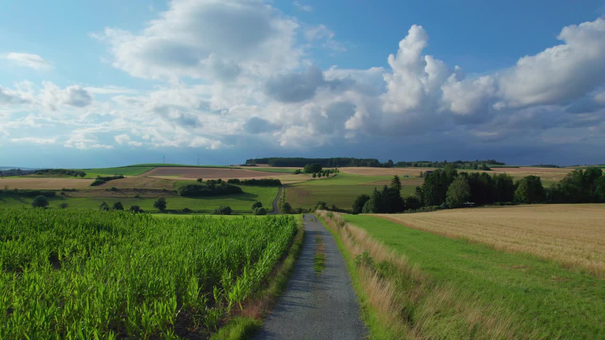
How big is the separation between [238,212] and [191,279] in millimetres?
68738

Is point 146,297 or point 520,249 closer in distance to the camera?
point 146,297

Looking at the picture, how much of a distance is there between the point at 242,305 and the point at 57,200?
3452 inches

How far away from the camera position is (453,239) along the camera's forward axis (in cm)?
2505

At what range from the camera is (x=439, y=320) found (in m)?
7.43

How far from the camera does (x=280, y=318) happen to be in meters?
8.15

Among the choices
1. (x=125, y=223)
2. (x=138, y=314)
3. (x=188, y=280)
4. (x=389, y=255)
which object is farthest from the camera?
(x=125, y=223)

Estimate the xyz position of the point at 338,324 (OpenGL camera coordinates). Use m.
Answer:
(0.97, -4.19, -7.85)

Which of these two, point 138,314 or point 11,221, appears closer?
point 138,314

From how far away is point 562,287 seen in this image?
1162 cm

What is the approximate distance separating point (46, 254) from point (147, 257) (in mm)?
5540

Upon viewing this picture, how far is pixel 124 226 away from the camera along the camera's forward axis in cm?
2127

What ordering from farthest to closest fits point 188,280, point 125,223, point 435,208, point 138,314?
point 435,208 > point 125,223 > point 188,280 > point 138,314

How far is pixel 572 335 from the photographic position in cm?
780

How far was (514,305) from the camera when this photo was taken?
31.8 feet

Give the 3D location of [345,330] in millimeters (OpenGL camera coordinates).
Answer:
(1117, -4158, -7488)

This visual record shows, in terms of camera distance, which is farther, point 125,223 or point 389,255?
point 125,223

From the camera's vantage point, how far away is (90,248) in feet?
50.7

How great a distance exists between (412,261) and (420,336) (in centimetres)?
913

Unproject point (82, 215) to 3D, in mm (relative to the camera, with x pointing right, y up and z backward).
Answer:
(-20173, -4130, -26516)

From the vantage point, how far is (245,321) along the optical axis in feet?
23.6

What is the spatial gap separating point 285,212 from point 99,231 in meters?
58.7

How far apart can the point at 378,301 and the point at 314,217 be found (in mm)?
44699
